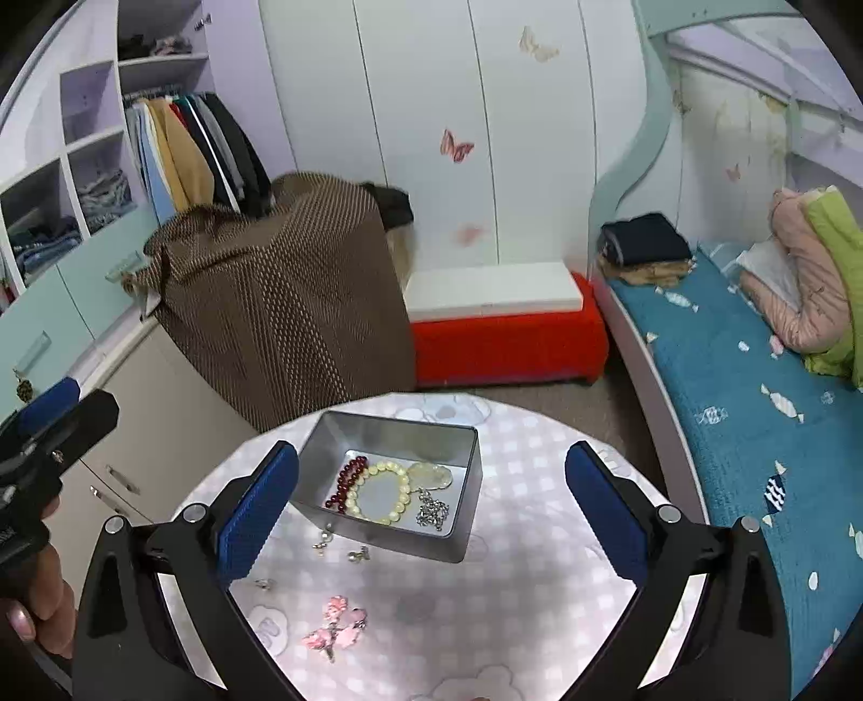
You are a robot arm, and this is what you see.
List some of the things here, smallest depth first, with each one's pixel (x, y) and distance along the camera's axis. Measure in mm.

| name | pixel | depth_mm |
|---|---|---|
| pale jade bangle | [404, 497] | 276 |
| dark red bead bracelet | [348, 475] | 305 |
| gray rectangular box | [337, 437] | 308 |
| brown patterned cloth | [289, 314] | 607 |
| brown patterned cloth | [670, 274] | 897 |
| folded black clothing | [650, 238] | 898 |
| folded black clothing | [393, 204] | 1024 |

